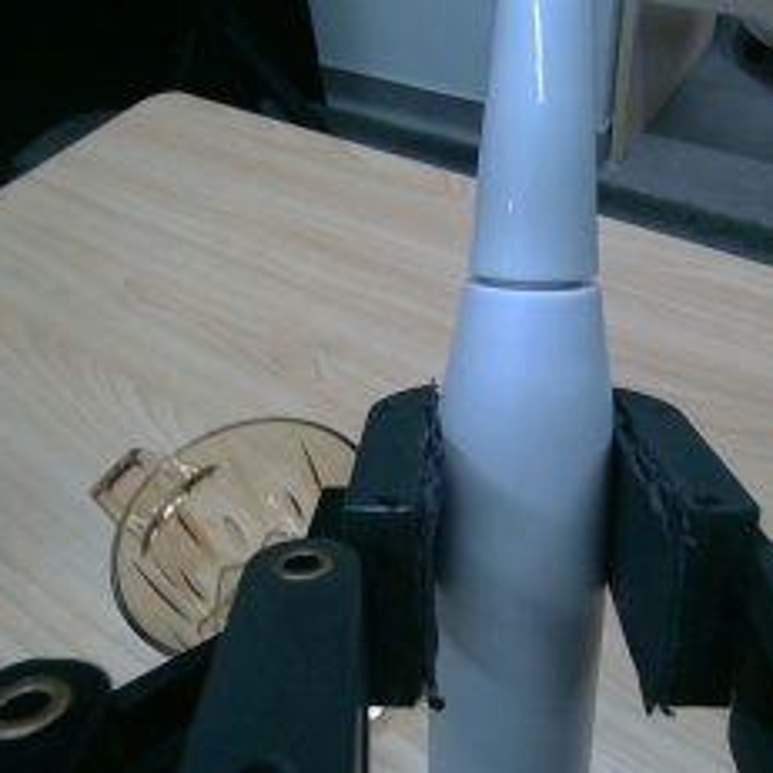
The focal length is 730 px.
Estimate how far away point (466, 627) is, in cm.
9.4
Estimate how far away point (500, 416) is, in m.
0.086
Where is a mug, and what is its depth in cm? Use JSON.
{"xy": [209, 530], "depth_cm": 24.6}
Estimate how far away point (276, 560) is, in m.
0.070
